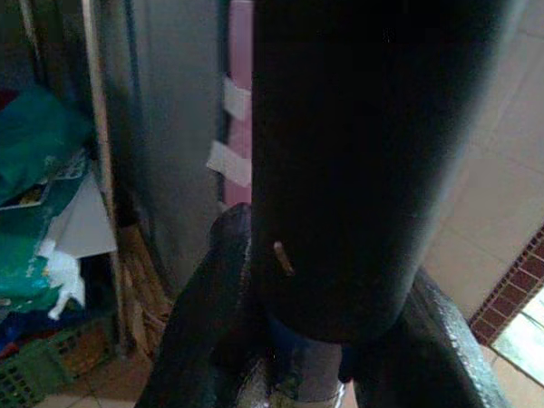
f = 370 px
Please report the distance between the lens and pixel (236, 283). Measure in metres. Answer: 0.063
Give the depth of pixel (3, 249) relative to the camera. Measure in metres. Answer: 0.501
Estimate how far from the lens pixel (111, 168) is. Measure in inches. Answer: 23.0
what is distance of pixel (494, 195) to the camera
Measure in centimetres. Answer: 86.2
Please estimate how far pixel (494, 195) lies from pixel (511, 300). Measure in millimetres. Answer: 272
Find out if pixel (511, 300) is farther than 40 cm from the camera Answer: Yes
